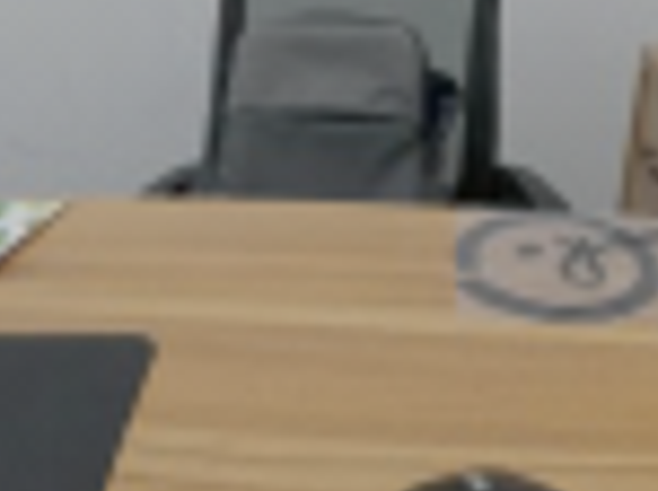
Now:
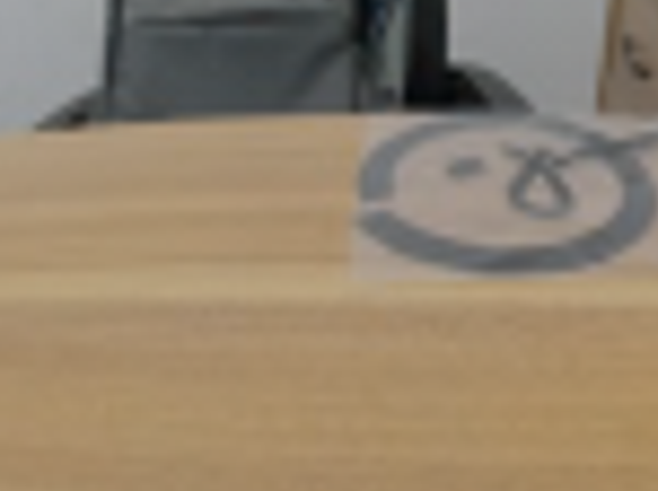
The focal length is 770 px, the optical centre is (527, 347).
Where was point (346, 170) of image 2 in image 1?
[445, 247]
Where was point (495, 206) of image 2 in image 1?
[551, 277]
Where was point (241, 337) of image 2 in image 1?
[387, 350]
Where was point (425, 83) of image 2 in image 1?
[476, 180]
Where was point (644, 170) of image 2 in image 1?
[655, 257]
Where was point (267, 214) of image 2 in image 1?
[392, 274]
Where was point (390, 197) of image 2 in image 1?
[478, 268]
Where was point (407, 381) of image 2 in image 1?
[500, 380]
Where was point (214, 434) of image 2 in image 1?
[378, 404]
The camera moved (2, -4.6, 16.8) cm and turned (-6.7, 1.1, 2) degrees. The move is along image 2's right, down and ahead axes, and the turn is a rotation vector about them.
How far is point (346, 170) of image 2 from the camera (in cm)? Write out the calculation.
Match in image 1: (445, 247)
Lens distortion: too large to triangulate
Estimated depth ~ 40.6 cm
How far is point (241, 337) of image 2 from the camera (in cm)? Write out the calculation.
Match in image 1: (387, 350)
Lens distortion: too large to triangulate
Estimated depth ~ 29.8 cm
